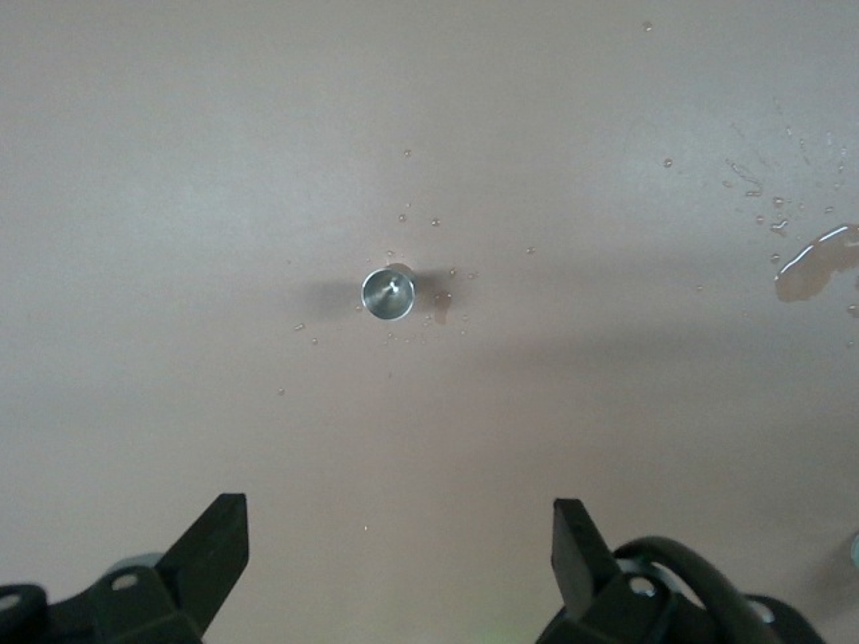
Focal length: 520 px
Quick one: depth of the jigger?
494 millimetres
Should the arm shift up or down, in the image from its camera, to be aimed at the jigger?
Up
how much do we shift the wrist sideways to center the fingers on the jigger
34 millimetres to the left
